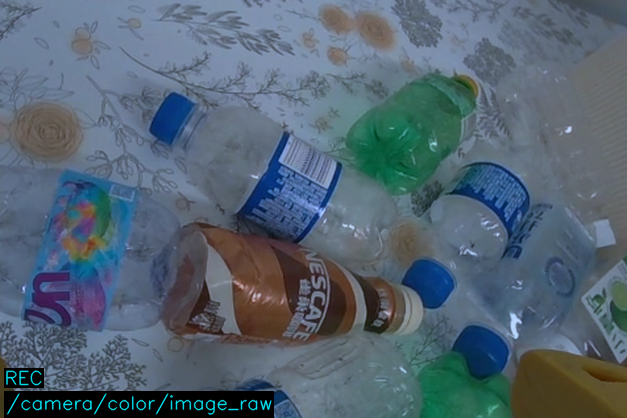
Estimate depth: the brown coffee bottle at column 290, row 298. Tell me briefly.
Its depth is about 10.3 inches.
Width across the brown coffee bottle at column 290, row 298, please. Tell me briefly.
Probably around 2.0 inches.
